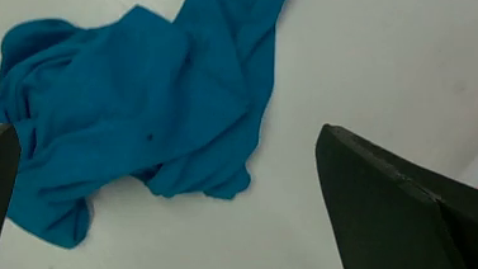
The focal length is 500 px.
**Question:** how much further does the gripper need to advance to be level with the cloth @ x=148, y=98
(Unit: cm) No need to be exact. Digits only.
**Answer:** 18

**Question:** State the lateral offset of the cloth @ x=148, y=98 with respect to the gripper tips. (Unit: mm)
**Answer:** 15 left

